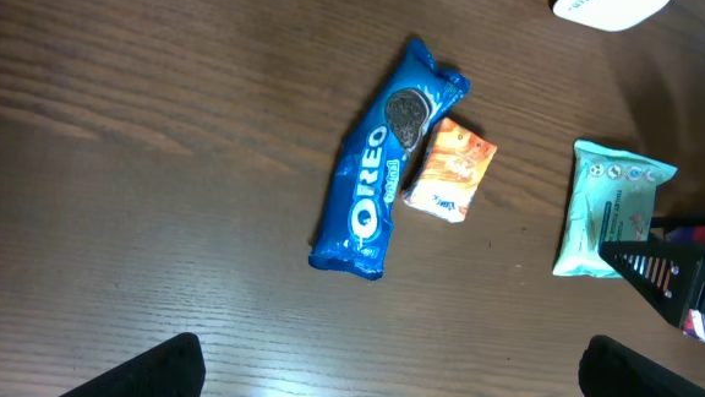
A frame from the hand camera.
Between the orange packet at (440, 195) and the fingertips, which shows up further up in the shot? The orange packet at (440, 195).
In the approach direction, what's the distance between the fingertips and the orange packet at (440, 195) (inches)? Approx. 8.7 inches.
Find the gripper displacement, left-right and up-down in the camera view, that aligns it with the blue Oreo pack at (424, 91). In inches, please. Right by 1.0 inches and up by 1.0 inches.
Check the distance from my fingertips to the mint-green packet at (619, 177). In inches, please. Approx. 14.3 inches.
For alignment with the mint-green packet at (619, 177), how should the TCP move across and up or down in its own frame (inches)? Right by 8.6 inches and down by 2.3 inches.
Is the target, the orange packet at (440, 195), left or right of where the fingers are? Right.
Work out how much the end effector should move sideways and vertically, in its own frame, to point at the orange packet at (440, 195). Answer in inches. Right by 1.6 inches and down by 2.1 inches.
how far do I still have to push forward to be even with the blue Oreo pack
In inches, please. Approx. 9.7 inches.
